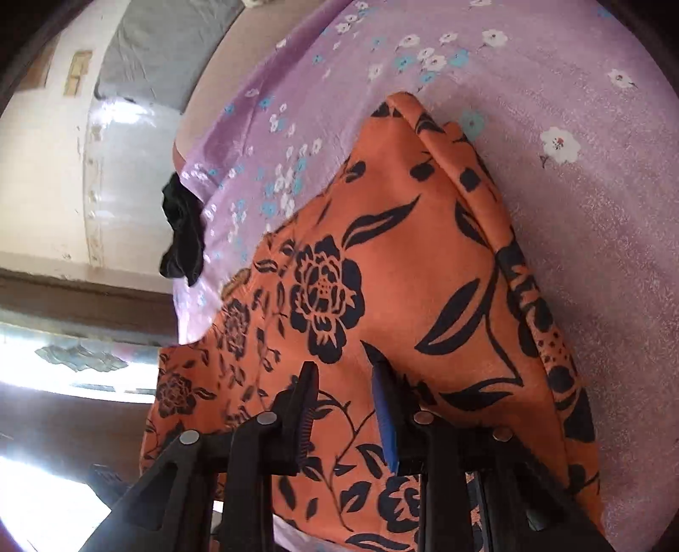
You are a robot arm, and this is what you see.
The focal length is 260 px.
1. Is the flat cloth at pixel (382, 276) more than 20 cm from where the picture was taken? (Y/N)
N
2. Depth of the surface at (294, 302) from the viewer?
About 18.3 cm.
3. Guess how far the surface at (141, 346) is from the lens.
Depth: 98.2 cm.
